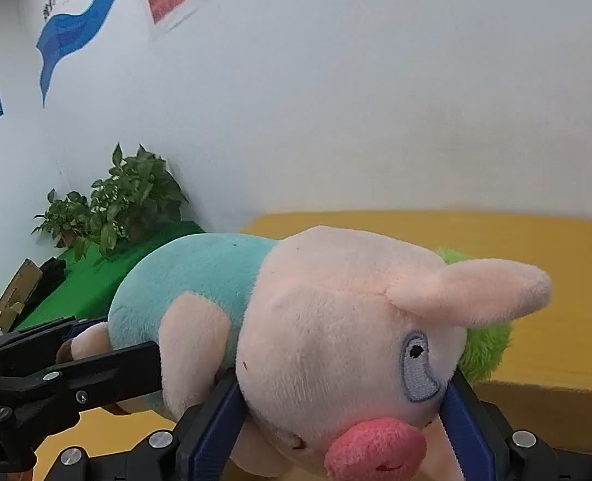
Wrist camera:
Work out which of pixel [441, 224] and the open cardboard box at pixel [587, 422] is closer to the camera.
open cardboard box at pixel [587, 422]
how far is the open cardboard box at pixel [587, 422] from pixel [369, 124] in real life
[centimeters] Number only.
61.9
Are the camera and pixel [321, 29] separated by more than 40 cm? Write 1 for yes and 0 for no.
1
